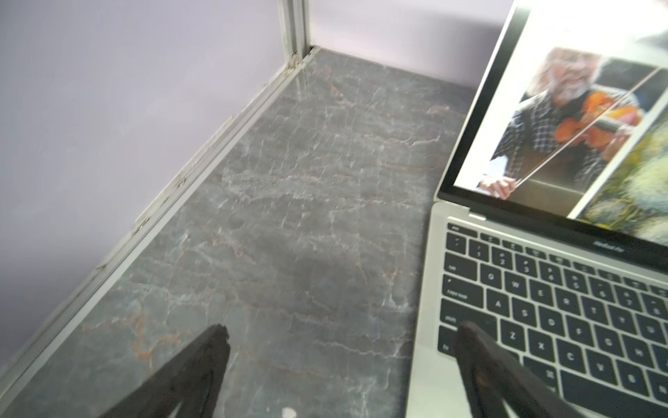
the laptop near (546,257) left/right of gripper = right
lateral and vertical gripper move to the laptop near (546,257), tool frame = 181 mm right, 41 mm down
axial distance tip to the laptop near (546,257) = 99 mm
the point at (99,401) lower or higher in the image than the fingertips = lower
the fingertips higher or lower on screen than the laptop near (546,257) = lower
